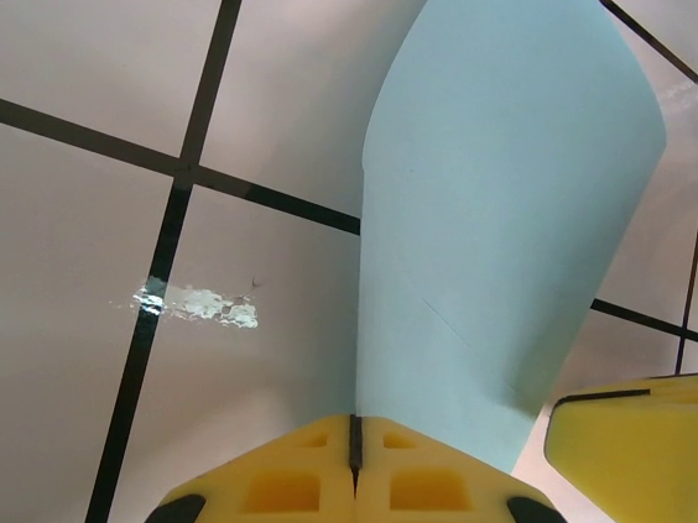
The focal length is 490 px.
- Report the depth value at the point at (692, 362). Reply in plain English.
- Measured from the camera, the point at (692, 362) is 7.9 in away.
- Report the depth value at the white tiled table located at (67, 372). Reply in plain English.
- Relative to the camera, the white tiled table located at (67, 372) sits at a depth of 3.5 in.
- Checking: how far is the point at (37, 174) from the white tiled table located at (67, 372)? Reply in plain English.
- A string stretched from the point at (37, 174) to the white tiled table located at (67, 372) would measure 1.4 in.
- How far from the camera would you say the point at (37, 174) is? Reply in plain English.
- The depth of the point at (37, 174) is 3.4 in.
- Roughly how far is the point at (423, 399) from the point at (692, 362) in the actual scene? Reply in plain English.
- The real-world distance between the point at (423, 399) and the point at (692, 362) is approximately 5.6 in.
